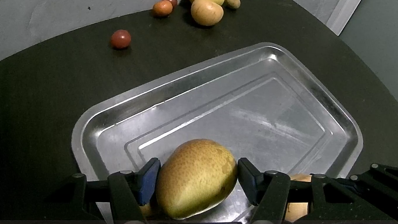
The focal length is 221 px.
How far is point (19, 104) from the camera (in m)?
0.172
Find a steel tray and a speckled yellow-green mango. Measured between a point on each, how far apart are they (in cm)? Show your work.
Steel tray: at (299, 72), depth ≈ 27.0 cm
Speckled yellow-green mango: at (196, 177), depth ≈ 11.9 cm
Gap in the image plane ≈ 16.0 cm
Depth gap = 27.0 − 11.9 = 15.1 cm
Total distance = √(gap in the image plane² + depth gap²) = √(16.0² + 15.1²) = 22.0 cm
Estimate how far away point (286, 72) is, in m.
0.277
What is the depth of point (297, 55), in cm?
31.1
